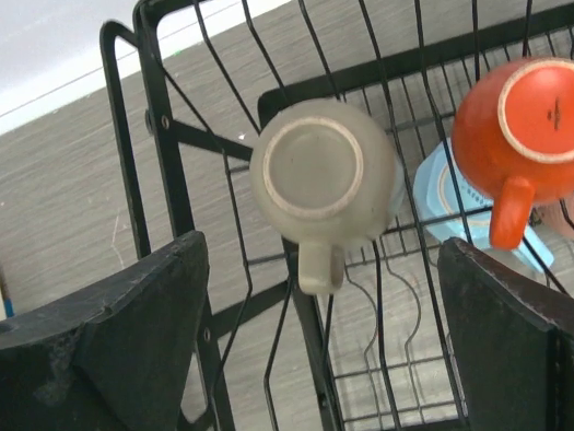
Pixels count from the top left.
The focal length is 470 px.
If the bright orange cup at (531, 126) were removed, would the number of items to the left of the gripper, from the camera's view, go down?
(1) no (2) yes
Answer: (1)
If a reach ended at the bright orange cup at (531, 126) instead of the cream mug at (325, 165), which way must the arm go to fix it, left or right?
(1) right (2) left
Answer: (2)
If the robot visits the light blue cup at (434, 193) first and then the cream mug at (325, 165), which way does it travel between them, left or right?
(1) right (2) left
Answer: (2)
